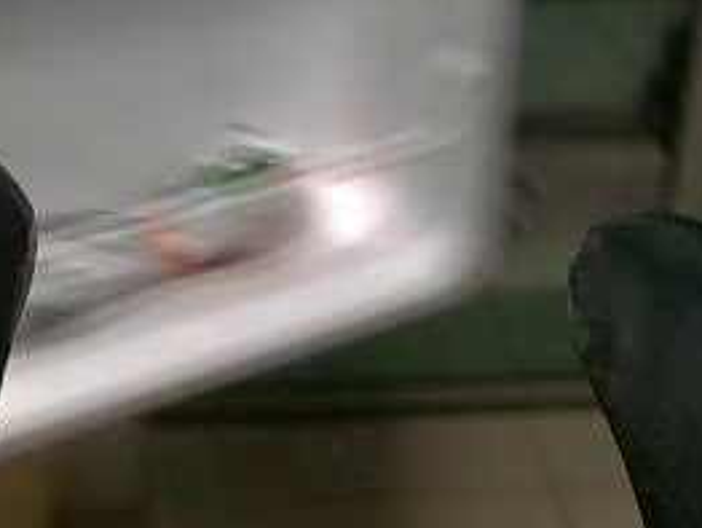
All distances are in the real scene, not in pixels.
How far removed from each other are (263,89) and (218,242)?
0.189ft

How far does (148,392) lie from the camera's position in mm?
364

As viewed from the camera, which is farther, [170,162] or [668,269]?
[170,162]

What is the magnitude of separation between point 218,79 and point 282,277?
73 mm

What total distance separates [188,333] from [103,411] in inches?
1.49

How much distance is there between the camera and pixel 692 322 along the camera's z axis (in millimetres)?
84

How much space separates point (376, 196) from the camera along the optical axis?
0.41 metres

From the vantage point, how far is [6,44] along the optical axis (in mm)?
334

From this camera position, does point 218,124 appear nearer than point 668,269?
No

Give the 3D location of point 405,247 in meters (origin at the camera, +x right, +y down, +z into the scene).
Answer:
(0.019, -0.006, 0.403)

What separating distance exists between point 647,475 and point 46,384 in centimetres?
28.1

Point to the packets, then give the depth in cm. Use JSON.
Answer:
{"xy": [204, 205], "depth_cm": 38.0}

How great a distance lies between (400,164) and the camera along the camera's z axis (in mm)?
410

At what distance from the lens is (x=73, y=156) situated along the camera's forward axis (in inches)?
14.25

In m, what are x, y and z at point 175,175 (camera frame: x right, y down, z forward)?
(-0.063, -0.031, 0.382)

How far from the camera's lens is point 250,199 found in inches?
15.27

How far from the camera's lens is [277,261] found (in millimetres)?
388
